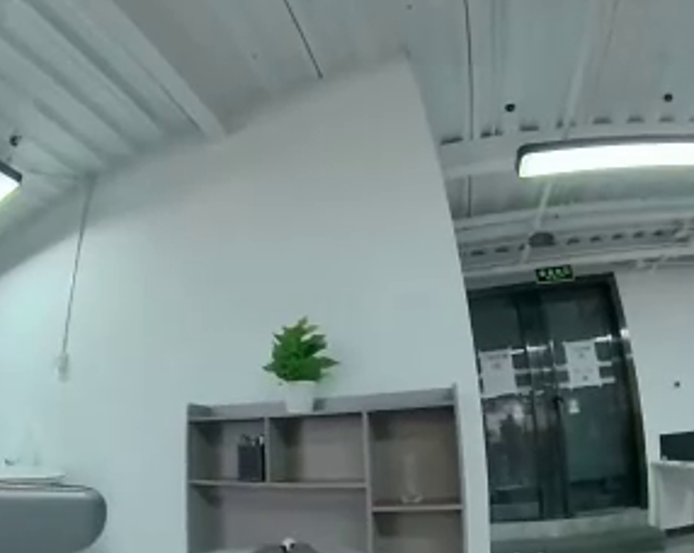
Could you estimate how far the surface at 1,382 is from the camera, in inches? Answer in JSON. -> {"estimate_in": 66.5}
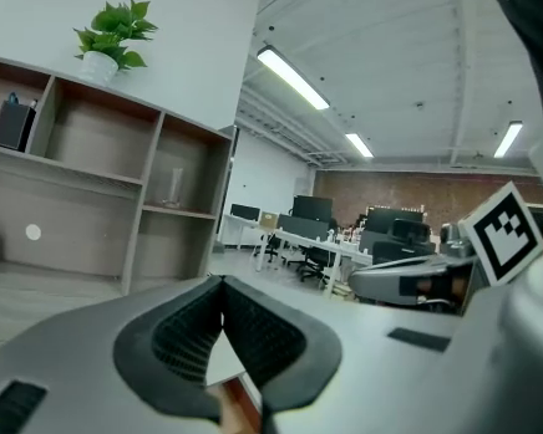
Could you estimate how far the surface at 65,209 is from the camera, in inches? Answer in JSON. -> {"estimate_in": 13.2}
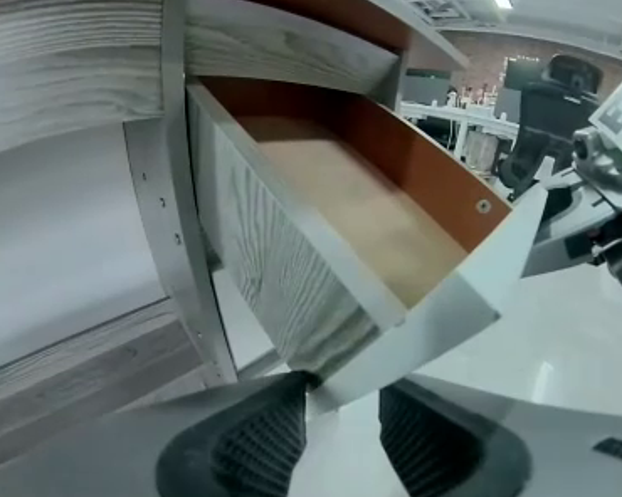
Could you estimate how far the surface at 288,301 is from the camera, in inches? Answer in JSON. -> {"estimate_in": 3.9}
